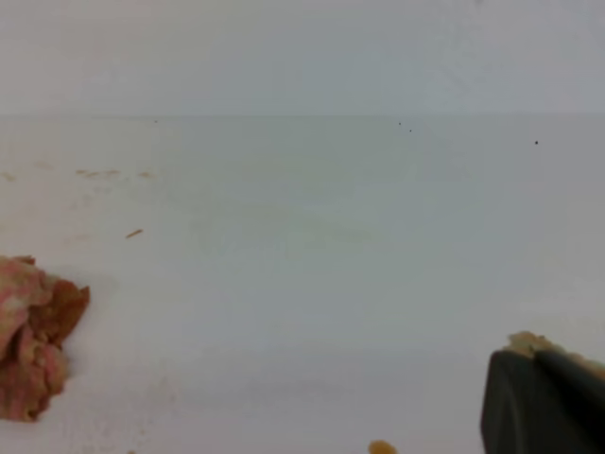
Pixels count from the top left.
The actual distance between the surface at <363, 239> and the surface at <90, 288> is close to 19.7 cm.
The camera is separated from the surface at <363, 239> by 43.4 cm.
In the real scene, the surface at <96, 401> and the surface at <105, 288> are separated by 9.2 cm, point to point.
